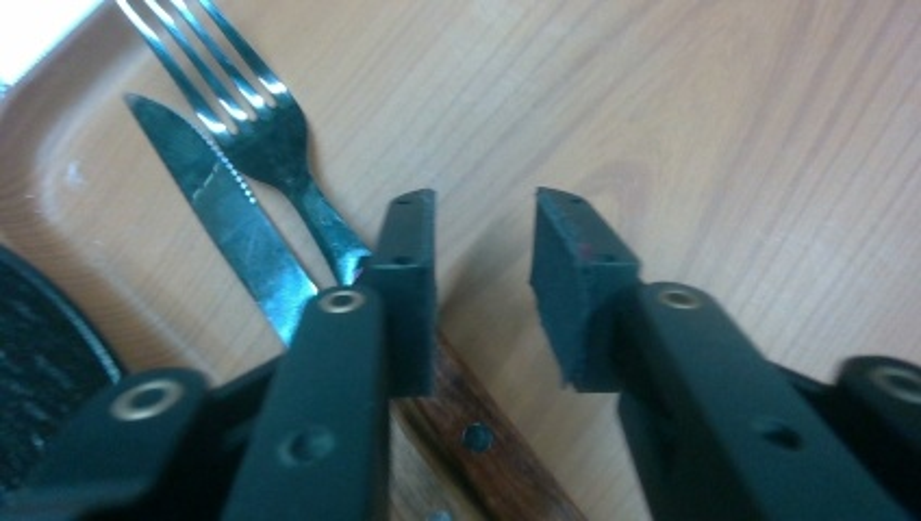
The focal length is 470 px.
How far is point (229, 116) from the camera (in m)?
0.13
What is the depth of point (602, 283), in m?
0.08
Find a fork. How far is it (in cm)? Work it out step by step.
Location: (263, 135)
Edge pixels: (224, 149), (292, 98)
Apparent span = sqrt((292 - 224)**2 + (149 - 98)**2) = 85 px
Physical span ~ 2.4 cm
Depth = focal length * physical span / apparent span = 470 * 2.4 / 85 = 13.3 cm
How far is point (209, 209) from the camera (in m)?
0.12
